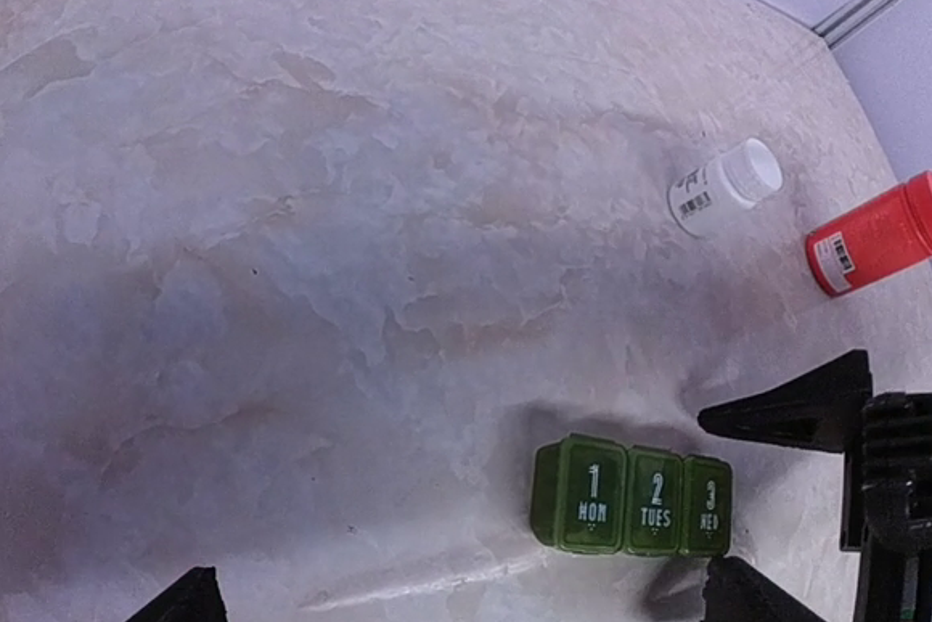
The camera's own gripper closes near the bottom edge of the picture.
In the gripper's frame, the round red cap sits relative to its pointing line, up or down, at 2 inches up.
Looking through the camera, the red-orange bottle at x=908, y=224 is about 11 inches away.
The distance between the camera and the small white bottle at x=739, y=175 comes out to 10 inches.
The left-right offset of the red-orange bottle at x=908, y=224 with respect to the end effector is 11 inches right.
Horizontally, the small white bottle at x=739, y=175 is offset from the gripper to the right.
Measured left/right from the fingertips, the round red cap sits 11 inches right.
